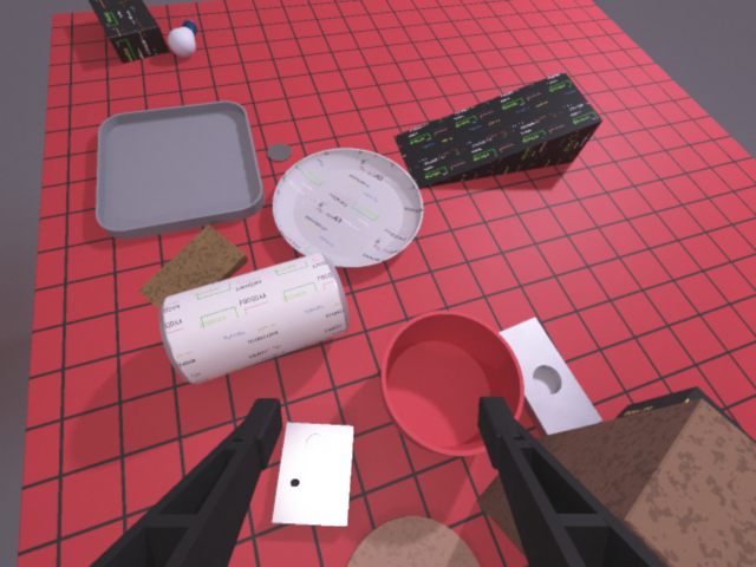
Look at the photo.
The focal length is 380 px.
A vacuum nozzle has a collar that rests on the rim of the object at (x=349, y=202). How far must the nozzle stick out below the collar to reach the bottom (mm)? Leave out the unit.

12

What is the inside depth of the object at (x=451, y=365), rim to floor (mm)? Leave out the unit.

45

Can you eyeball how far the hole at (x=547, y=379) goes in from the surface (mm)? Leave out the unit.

9

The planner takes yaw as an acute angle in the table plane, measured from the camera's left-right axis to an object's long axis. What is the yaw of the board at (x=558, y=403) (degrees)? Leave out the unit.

66

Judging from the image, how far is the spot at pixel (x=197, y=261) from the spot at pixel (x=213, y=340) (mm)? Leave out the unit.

113

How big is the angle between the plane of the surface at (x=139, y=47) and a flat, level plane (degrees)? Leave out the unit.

90

